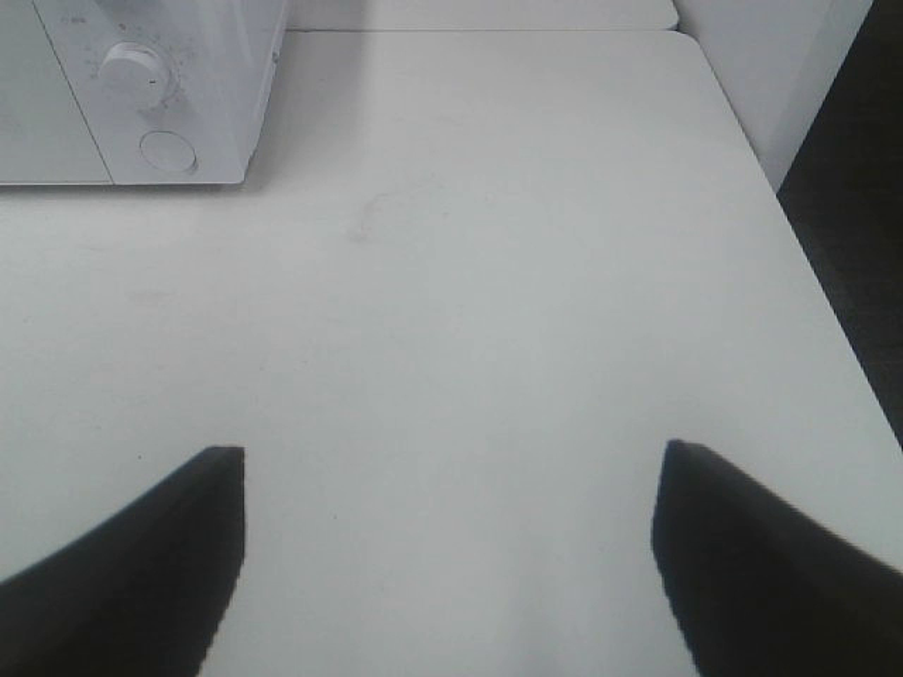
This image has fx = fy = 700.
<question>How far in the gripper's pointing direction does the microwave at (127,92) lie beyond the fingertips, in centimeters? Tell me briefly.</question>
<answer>Around 35.4 centimetres forward.</answer>
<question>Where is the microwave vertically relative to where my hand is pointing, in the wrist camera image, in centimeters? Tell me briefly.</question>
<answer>Approximately 4.2 centimetres up.</answer>
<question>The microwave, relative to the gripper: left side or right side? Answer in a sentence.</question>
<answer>I'm going with left.</answer>
